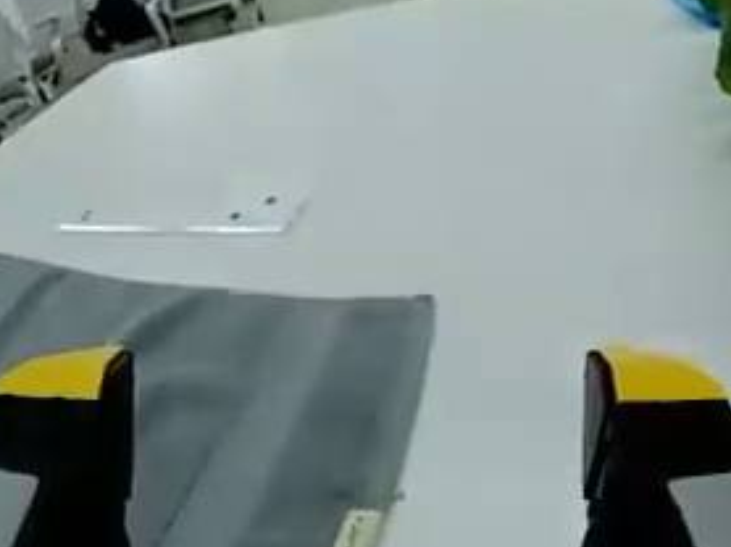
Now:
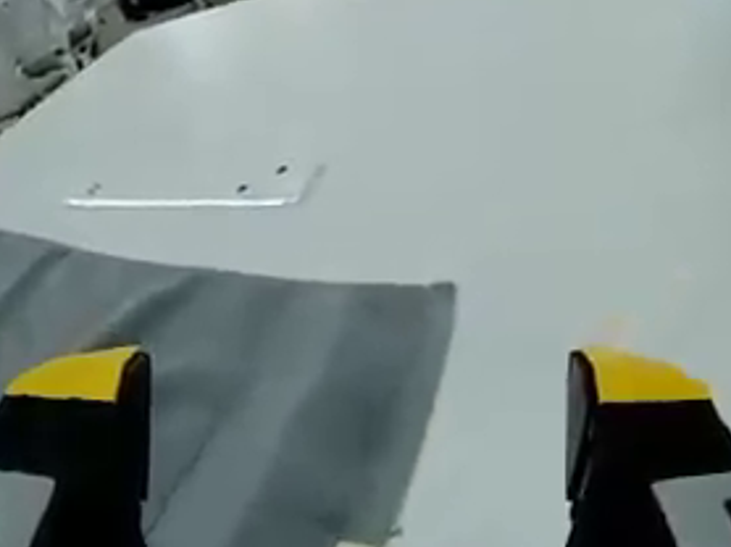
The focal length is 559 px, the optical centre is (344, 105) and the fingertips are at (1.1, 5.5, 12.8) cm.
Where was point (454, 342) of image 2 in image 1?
[435, 345]
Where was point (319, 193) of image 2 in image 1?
[307, 221]
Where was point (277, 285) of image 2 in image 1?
[274, 302]
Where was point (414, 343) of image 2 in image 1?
[400, 348]
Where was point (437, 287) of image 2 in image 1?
[419, 299]
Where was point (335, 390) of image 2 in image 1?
[333, 390]
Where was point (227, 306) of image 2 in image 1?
[228, 323]
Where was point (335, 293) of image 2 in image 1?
[327, 307]
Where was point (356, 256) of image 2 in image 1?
[344, 276]
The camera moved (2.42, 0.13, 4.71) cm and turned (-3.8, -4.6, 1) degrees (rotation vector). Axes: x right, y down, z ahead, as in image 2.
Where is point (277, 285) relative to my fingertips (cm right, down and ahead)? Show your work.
Same point in image 1: (274, 302)
Lens distortion: small
Corrected for the turn = (274, 302) rotated by (3.8, 4.6, -1) degrees = (323, 261)
Parallax in x = 323 - 277 = 46 px
Pixels from centre = 323 - 344 = -21 px
Depth = (focal length * move right - pixels from centre * move ahead) / parallax = (559 * 2.42 - (-21) * 4.71) / 46 = (1352.78 - (-98.91)) / 46 = 1451.69 / 46 = 31.6 cm
Right of the camera ~ -4.0 cm
Down from the camera ~ 10.6 cm
From the fingertips = (right, down, depth) - fingertips = (-4.0, 10.6, 31.6) - (1.1, 5.5, 12.8) = (-5.1, 5.1, 18.8) cm
Would the fingertips close on that exact spot? no
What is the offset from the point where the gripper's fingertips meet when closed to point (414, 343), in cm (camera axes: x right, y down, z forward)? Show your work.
Same point in image 1: (400, 348)
Lens distortion: too large to triangulate
Depth by eye ~ 25.2 cm
Right of the camera ~ 3.4 cm
Down from the camera ~ 11.5 cm
From the fingertips = (right, down, depth) - fingertips = (3.4, 11.5, 25.2) - (1.1, 5.5, 12.8) = (2.3, 6.0, 12.4) cm
Would the fingertips close on that exact spot? no
